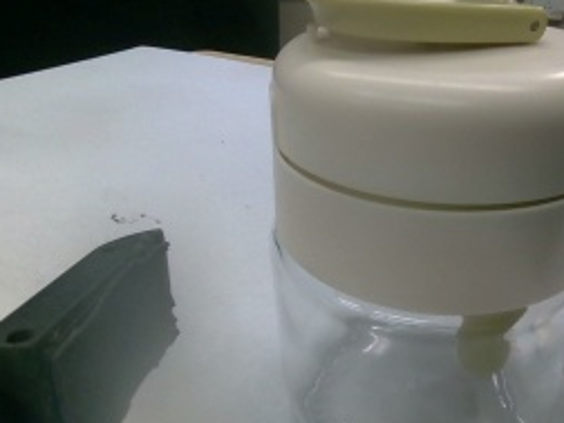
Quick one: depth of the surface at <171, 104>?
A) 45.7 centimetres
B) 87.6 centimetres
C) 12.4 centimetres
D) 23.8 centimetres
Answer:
A
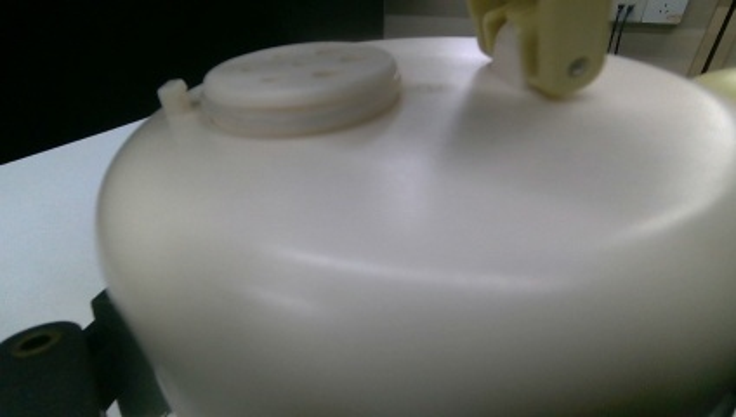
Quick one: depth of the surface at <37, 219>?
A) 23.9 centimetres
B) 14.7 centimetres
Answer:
A
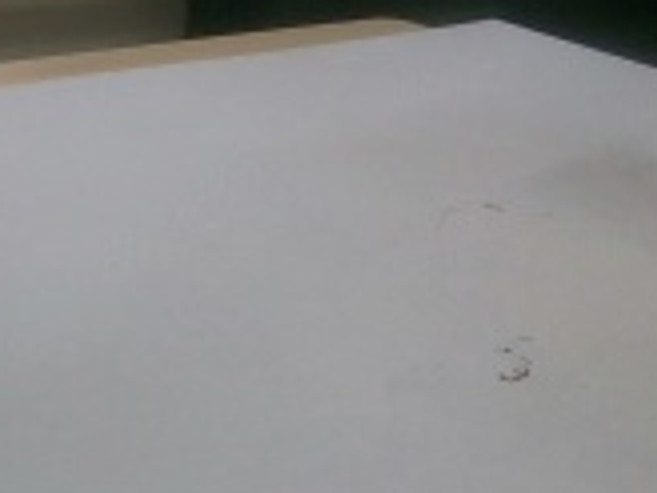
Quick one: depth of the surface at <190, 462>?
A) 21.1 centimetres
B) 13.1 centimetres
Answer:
A
